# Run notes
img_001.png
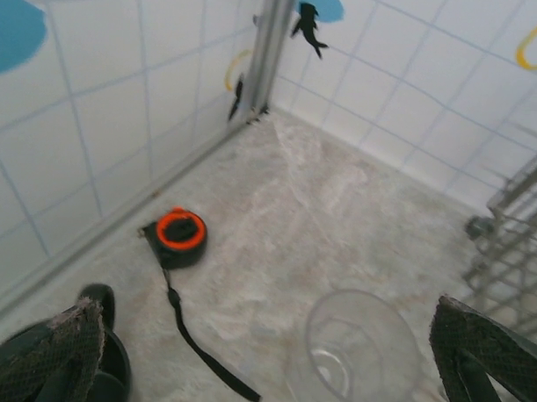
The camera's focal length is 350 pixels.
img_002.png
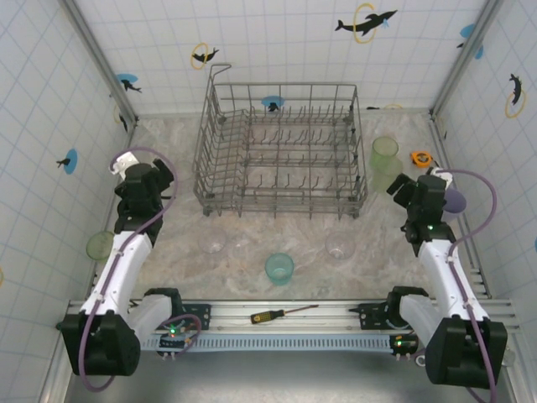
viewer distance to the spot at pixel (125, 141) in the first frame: 0.371 m.
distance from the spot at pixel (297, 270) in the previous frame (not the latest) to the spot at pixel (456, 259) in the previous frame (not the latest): 0.213 m.
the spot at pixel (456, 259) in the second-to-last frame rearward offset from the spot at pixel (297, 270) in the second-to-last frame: 0.061 m.
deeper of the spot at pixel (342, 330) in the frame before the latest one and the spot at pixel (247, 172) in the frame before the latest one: The spot at pixel (247, 172) in the frame before the latest one.
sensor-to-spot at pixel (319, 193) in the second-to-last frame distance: 0.459 m.
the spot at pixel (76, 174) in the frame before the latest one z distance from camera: 0.335 m.
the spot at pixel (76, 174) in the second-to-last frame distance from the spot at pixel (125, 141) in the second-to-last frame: 0.063 m.
